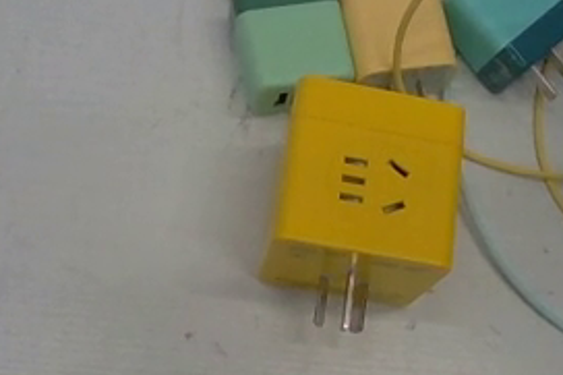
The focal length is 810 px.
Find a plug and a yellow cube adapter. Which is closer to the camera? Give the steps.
Plug: at (508, 15), depth: about 31.9 cm
Yellow cube adapter: at (371, 175), depth: about 26.0 cm
Comparison: 26.0 < 31.9
Closer: yellow cube adapter
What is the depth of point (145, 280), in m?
0.300
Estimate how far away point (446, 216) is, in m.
0.261
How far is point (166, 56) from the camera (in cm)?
32.1
